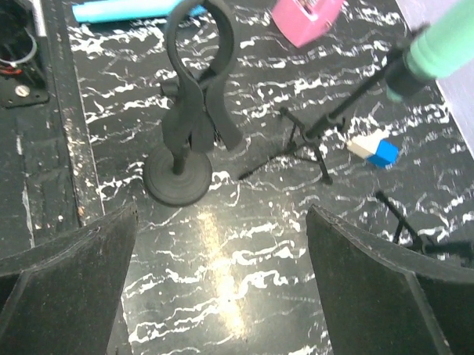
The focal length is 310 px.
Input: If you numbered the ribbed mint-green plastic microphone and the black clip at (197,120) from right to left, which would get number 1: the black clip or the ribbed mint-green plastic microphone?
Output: The ribbed mint-green plastic microphone
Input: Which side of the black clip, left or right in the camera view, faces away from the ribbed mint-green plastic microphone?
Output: Left
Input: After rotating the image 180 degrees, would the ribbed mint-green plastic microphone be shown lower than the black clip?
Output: Yes
